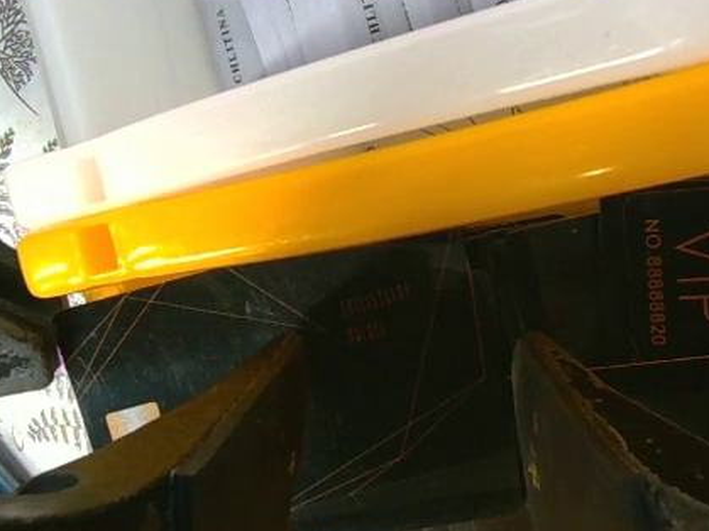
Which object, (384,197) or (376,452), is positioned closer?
(384,197)

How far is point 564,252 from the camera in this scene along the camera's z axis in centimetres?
13.4

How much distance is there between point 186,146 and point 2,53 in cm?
13.7

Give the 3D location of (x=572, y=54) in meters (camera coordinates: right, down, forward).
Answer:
(0.028, -0.027, 0.090)

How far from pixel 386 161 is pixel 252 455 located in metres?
0.044

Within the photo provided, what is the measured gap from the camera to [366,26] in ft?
0.534

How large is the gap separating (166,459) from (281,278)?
6.3 centimetres

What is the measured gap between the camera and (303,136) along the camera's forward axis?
0.107 m

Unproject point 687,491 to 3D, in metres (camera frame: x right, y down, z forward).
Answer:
(0.030, 0.021, 0.064)

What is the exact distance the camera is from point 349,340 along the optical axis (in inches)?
5.83

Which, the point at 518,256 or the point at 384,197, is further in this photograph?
the point at 518,256

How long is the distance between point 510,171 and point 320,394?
0.245 feet

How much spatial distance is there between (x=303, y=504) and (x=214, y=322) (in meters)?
0.043

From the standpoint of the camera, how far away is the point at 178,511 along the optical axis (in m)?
0.073

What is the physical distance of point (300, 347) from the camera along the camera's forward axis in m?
0.135

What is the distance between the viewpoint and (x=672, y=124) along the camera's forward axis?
0.278 feet

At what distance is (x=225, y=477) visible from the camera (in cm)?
8.8

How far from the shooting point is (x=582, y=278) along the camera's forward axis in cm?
13.5

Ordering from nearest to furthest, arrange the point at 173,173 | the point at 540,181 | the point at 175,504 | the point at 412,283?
the point at 175,504 < the point at 540,181 < the point at 173,173 < the point at 412,283

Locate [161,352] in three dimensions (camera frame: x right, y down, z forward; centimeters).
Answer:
(-3.9, 1.8, 15.2)

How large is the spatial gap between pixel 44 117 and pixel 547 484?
17.7 cm

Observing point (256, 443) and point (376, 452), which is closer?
point (256, 443)

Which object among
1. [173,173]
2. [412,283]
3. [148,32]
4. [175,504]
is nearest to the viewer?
[175,504]
